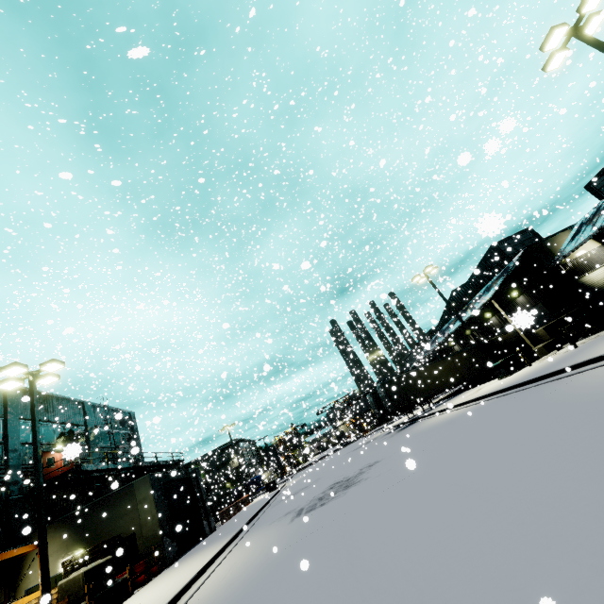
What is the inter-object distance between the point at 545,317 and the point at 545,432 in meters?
27.4

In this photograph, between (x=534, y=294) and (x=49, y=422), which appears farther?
(x=534, y=294)

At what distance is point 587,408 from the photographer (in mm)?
6629

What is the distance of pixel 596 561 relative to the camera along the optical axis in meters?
2.60

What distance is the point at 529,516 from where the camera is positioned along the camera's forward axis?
3.76 meters

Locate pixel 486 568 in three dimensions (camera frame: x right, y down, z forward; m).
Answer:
(1.98, 2.86, 3.24)

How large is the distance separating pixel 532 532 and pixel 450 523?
158cm

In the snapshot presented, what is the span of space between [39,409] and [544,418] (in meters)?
29.3

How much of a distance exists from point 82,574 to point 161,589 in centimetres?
353

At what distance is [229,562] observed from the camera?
35.6ft

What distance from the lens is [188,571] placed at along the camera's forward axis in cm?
1167

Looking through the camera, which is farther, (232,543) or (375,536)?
(232,543)

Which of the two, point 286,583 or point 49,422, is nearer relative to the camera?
point 286,583

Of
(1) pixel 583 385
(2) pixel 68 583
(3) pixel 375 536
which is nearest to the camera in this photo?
(3) pixel 375 536

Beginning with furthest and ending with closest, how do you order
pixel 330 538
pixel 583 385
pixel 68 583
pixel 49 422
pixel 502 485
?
pixel 49 422 > pixel 68 583 > pixel 583 385 > pixel 330 538 > pixel 502 485

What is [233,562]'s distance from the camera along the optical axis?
10.5 meters

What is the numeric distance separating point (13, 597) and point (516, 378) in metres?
29.7

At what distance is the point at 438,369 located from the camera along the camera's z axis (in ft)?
98.9

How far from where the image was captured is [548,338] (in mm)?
21984

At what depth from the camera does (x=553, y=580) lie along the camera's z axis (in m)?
2.63

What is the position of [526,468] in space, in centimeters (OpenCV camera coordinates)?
(388, 288, 523)

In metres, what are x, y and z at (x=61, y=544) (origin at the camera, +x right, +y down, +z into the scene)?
(-13.72, 13.83, 17.25)

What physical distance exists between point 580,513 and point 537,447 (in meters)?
3.10
